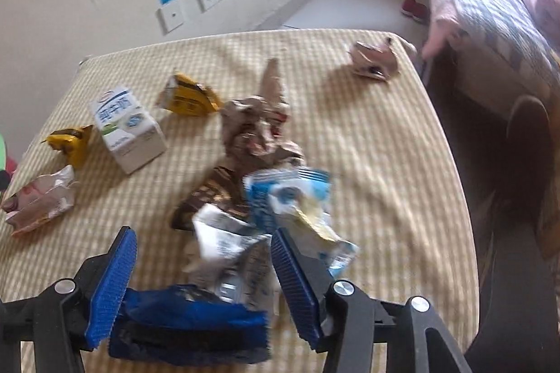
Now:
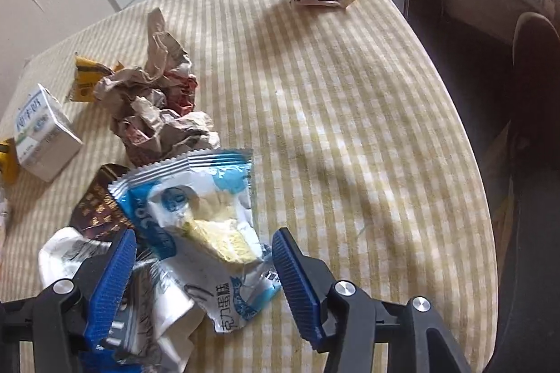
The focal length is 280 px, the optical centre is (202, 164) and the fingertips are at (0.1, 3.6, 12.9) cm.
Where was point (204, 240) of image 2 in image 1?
[309, 225]
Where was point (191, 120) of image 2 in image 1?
[291, 145]
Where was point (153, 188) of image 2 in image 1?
[272, 186]
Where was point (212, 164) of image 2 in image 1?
[310, 177]
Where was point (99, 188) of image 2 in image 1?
[213, 183]
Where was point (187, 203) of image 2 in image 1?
[295, 200]
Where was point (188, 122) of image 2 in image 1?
[289, 146]
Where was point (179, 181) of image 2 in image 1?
[293, 184]
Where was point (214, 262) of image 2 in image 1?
[311, 241]
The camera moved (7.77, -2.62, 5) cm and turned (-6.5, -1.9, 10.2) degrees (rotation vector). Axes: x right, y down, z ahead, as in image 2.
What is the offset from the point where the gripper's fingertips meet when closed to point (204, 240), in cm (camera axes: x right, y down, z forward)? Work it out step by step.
Match in image 1: (309, 225)
Lens distortion: too large to triangulate
Depth ≈ 11.8 cm
Right of the camera = (x − centre x) × depth / focal length = (204 − 202) × 11.8 / 280 = 0.1 cm
Down from the camera = (y − centre y) × depth / focal length = (240 − 164) × 11.8 / 280 = 3.2 cm
Offset = (right, down, depth) − fingertips = (0.1, 3.2, 11.8) − (0.1, 3.6, 12.9) = (0.0, -0.4, -1.1) cm
Between the fingers? yes
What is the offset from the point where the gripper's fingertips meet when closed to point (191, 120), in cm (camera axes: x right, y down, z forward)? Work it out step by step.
Match in image 1: (291, 145)
Lens distortion: small
Corrected for the turn = (291, 145) rotated by (6.5, 1.9, -10.2) degrees = (295, 96)
Disparity in x = 295 − 191 = 104 px
Pixels from centre = 295 − 202 = 93 px
Depth = (focal length × move right − pixels from centre × move ahead) / disparity = (280 × 7.77 − 93 × 5) / 104 = (2175.6 − 465) / 104 = 1710.6 / 104 = 16.4 cm
Right of the camera = (x − centre x) × depth / focal length = (191 − 202) × 16.4 / 280 = -0.6 cm
Down from the camera = (y − centre y) × depth / focal length = (120 − 164) × 16.4 / 280 = -2.6 cm
Offset = (right, down, depth) − fingertips = (-0.6, -2.6, 16.4) − (0.1, 3.6, 12.9) = (-0.7, -6.2, 3.5) cm
Between the fingers? no
